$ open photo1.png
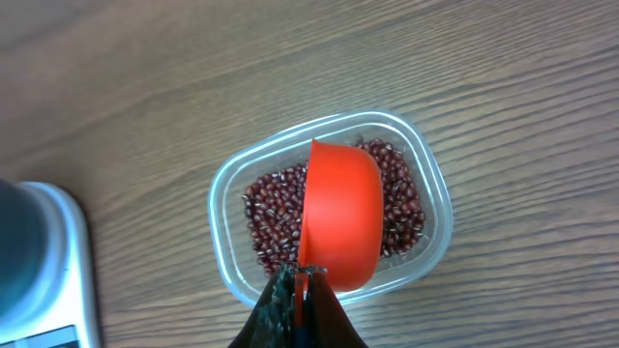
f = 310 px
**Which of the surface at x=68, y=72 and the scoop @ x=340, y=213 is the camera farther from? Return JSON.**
{"answer": "surface at x=68, y=72"}

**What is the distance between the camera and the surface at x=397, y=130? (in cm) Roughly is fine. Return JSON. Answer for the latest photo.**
{"answer_cm": 21}

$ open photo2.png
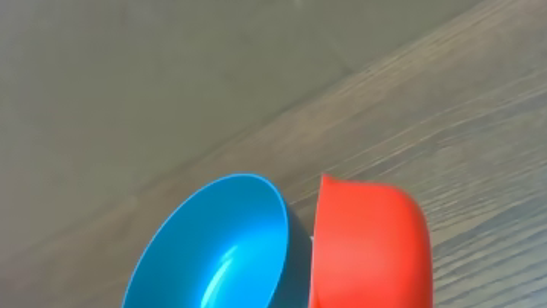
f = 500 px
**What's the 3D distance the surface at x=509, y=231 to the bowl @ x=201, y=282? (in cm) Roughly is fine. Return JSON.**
{"answer_cm": 25}

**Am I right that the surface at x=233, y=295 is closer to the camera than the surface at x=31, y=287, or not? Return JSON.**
{"answer": true}

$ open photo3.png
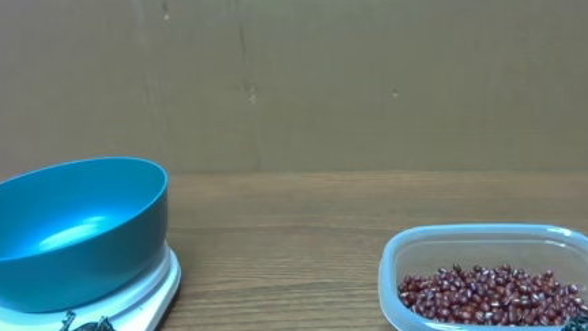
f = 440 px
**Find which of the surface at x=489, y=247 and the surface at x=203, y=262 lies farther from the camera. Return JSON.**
{"answer": "surface at x=203, y=262"}

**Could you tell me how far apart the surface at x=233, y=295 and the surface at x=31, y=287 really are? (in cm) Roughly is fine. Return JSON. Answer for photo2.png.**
{"answer_cm": 52}

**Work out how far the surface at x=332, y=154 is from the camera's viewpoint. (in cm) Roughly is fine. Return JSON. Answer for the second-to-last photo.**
{"answer_cm": 51}

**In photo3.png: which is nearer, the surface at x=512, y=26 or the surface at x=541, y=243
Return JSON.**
{"answer": "surface at x=541, y=243"}

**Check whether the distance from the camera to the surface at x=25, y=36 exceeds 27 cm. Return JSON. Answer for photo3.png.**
{"answer": true}

